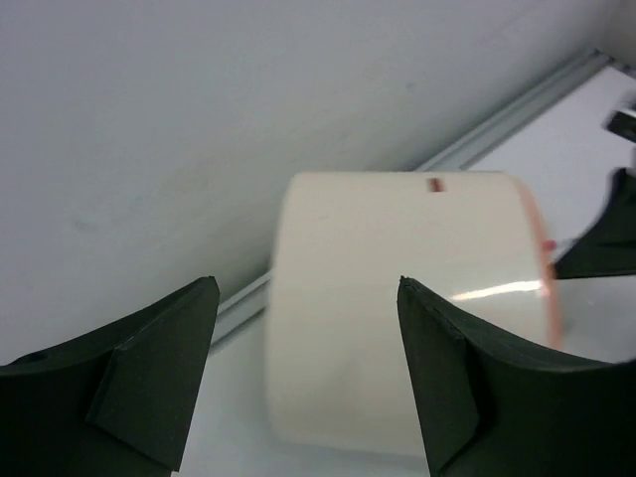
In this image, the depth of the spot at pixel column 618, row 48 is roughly 72.7 centimeters.
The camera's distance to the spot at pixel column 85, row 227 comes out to 33.1 centimeters.
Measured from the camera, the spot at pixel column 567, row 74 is 70.1 centimeters away.
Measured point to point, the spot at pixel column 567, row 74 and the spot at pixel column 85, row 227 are 80.2 centimeters apart.
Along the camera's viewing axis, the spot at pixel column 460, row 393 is 8.5 centimeters out.
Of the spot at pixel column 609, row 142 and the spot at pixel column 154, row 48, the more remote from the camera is the spot at pixel column 609, row 142.
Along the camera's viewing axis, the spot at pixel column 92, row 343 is 8.5 centimeters out.
